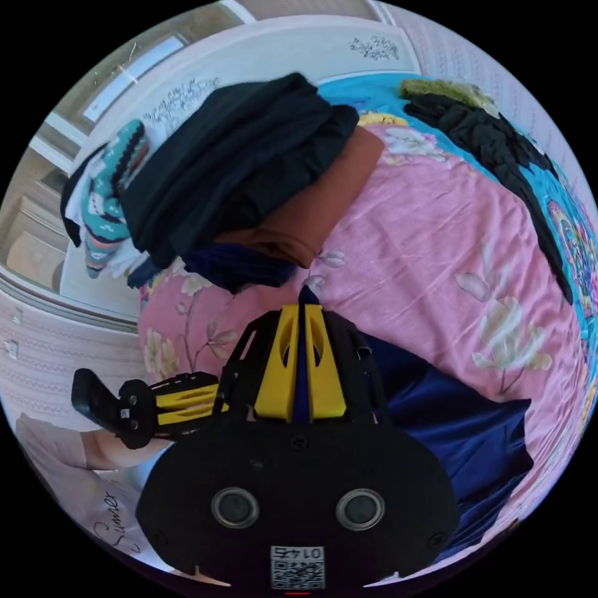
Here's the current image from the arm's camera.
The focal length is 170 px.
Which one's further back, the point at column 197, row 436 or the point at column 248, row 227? The point at column 248, row 227.
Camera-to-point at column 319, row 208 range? 179mm.
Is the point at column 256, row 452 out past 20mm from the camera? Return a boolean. True
